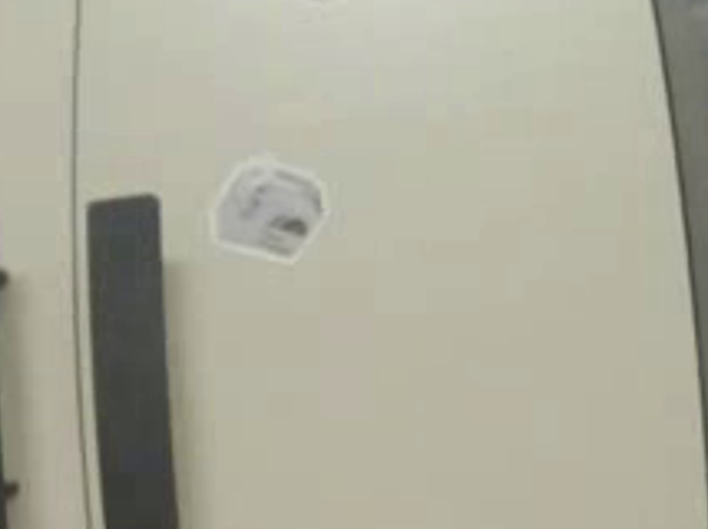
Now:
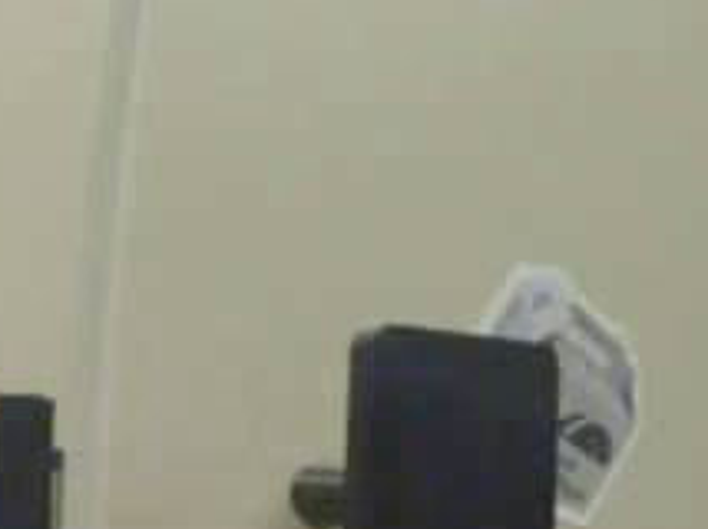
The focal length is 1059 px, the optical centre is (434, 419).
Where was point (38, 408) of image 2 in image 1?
out of view
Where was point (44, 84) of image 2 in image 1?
out of view
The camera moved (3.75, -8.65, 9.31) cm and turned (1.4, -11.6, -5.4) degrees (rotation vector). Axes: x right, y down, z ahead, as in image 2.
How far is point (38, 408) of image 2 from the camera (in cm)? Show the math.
In image 1: out of view, so can't triangulate
Estimated depth ≈ 33.3 cm
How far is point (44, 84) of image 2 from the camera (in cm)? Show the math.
In image 1: out of view, so can't triangulate
Estimated depth ≈ 38.1 cm
